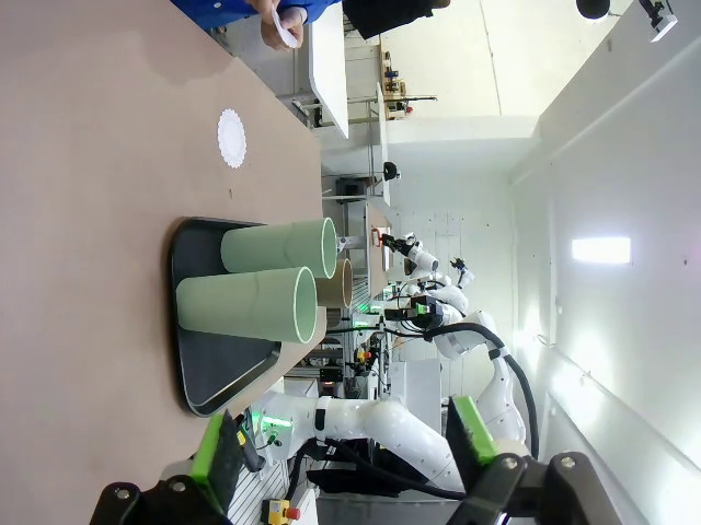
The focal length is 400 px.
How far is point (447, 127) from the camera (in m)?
3.965
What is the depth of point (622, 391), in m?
2.396
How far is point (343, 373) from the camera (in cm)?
246.5
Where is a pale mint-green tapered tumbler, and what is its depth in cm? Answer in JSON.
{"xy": [268, 305], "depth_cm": 40.7}
